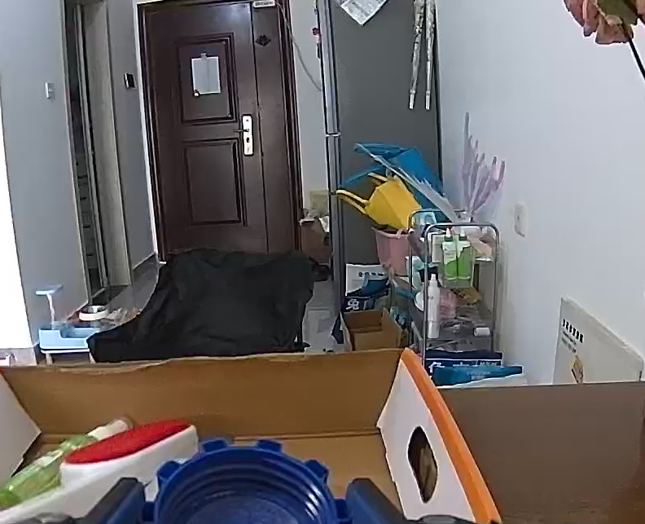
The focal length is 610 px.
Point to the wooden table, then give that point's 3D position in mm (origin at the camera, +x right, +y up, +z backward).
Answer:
(610, 494), at (204, -151, -364)

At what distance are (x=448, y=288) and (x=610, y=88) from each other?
0.945 m

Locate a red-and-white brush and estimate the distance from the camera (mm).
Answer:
(123,454), 327 mm

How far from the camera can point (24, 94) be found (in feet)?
8.677

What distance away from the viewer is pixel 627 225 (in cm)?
108.9

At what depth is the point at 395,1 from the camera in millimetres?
2778

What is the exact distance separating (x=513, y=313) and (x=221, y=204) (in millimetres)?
3245

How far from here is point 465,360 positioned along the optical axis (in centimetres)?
188.3

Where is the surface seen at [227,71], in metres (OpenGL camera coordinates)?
(-0.695, 1.487, -4.500)

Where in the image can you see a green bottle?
[37,478]

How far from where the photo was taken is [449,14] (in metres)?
2.495

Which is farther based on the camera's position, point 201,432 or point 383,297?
point 383,297

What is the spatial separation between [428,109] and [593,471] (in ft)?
8.802

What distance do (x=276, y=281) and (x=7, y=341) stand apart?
1716 millimetres

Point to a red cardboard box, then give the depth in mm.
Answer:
(440, 412), 343 mm

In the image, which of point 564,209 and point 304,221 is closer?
point 564,209

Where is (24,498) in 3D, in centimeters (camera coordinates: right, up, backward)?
(-18.5, -14.5, -32.5)

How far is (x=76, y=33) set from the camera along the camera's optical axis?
3.515m

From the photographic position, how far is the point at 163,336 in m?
1.679

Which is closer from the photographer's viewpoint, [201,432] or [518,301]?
[201,432]

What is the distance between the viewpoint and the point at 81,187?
350.0cm
